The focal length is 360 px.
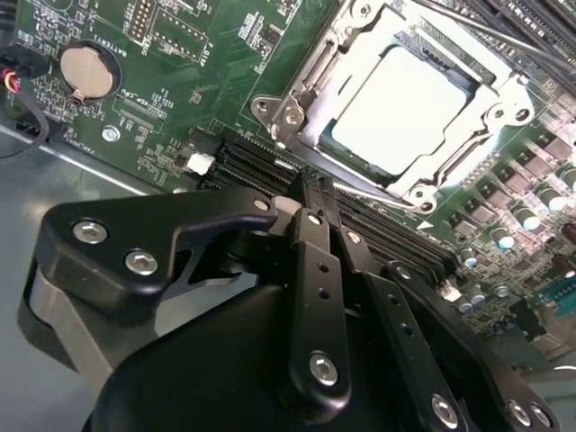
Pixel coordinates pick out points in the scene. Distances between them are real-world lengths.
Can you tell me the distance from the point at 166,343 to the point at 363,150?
0.382 feet

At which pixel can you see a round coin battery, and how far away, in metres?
(85, 70), 0.138 metres

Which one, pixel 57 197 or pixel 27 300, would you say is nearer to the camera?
pixel 27 300

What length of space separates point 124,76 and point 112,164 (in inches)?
1.72

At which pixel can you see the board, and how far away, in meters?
(199, 72), 0.143 meters

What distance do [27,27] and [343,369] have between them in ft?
0.54

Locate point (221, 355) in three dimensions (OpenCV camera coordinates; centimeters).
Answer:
(-1.2, 2.5, 6.4)

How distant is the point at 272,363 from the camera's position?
6.7 cm

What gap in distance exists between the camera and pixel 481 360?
0.293 feet

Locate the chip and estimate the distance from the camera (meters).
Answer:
(407, 110), 0.142 meters

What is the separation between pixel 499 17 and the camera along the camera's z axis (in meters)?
0.13

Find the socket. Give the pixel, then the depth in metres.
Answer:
(301, 113), 0.145 metres

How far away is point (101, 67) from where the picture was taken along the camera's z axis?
137mm

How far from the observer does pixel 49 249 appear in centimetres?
6.5

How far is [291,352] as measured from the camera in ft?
0.21

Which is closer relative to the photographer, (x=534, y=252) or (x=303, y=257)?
(x=303, y=257)

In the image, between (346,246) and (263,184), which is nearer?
(346,246)

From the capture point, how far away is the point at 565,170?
163 mm

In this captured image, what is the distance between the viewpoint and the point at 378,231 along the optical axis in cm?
18.6

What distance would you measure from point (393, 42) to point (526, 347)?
7.72 inches

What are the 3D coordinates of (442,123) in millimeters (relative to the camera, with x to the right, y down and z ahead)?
(64, -37, 145)

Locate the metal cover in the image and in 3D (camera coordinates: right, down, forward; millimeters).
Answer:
(505, 99), at (88, -46, 142)
